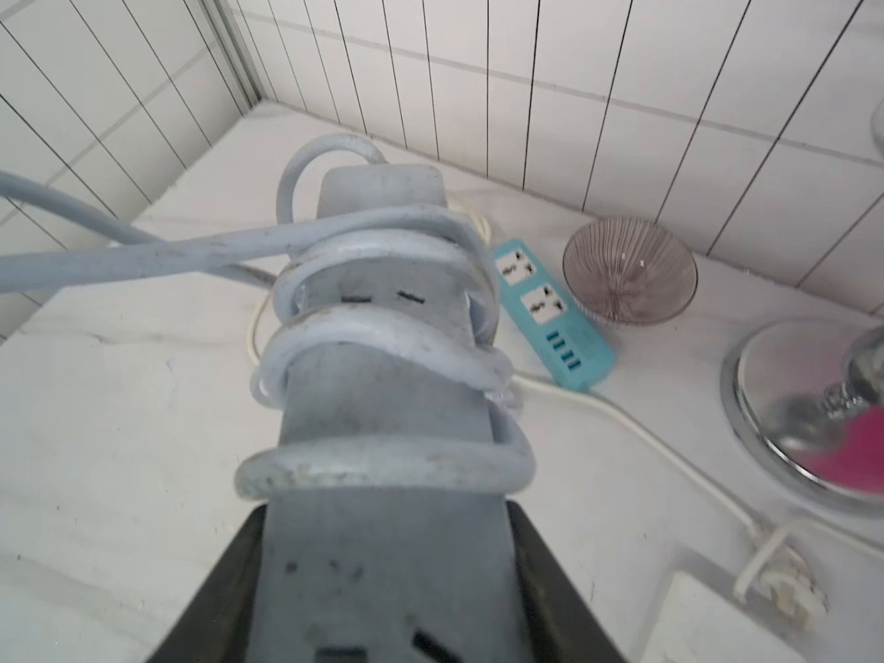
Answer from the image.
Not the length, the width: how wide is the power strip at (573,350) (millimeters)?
59 mm
